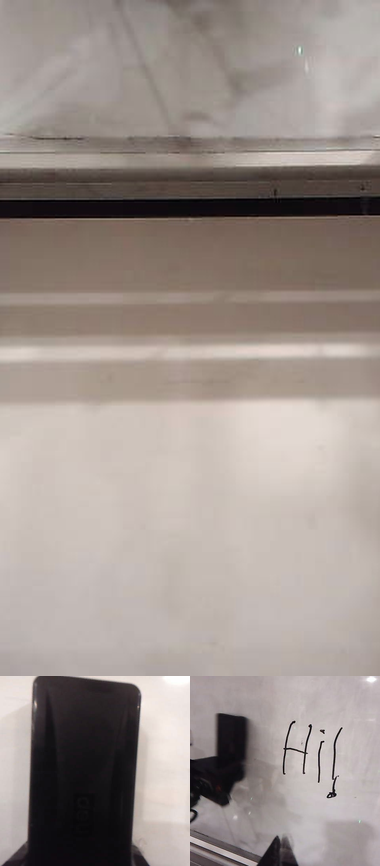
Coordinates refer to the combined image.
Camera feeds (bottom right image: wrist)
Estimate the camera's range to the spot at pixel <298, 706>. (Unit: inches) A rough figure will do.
The camera is 12 inches from the spot at pixel <298, 706>.
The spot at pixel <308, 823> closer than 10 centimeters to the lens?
nope
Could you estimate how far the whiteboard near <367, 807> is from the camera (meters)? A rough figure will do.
Close to 0.30 meters.
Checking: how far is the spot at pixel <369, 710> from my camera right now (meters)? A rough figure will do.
Around 0.26 meters.
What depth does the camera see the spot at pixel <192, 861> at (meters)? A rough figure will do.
About 0.45 meters.
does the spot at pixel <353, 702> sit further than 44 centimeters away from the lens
nope
